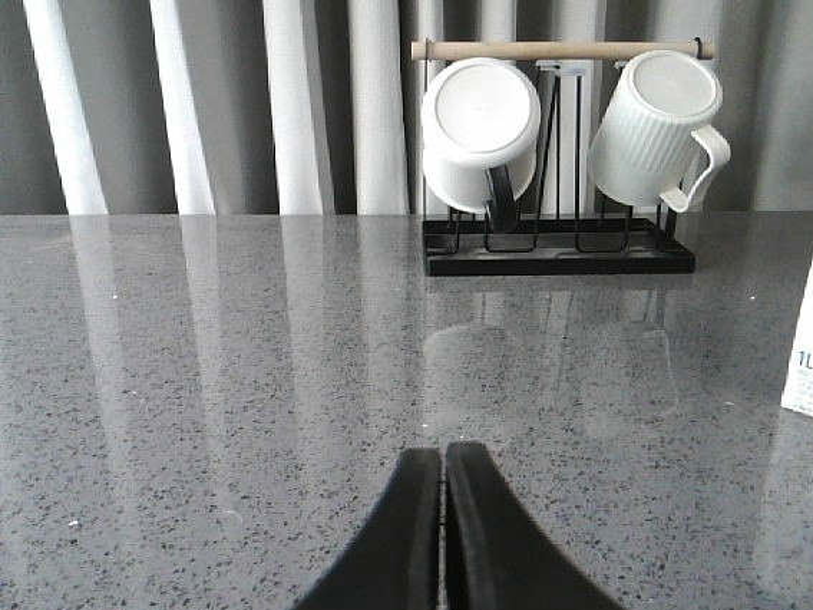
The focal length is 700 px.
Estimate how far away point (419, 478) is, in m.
0.10
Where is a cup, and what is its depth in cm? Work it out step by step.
Pixel: (654, 128)
Edges: (606, 109), (727, 159)
Size in the image = sqrt((727 - 606)^2 + (159 - 109)^2) = 131 px
Real size ≈ 10.0 cm
Distance from the camera = focal length * real size / size in the image = 700 * 10.0 / 131 = 53.4 cm
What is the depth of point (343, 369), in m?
0.42
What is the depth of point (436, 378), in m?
0.41
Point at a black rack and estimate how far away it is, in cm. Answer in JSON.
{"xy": [617, 243], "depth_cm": 64.7}
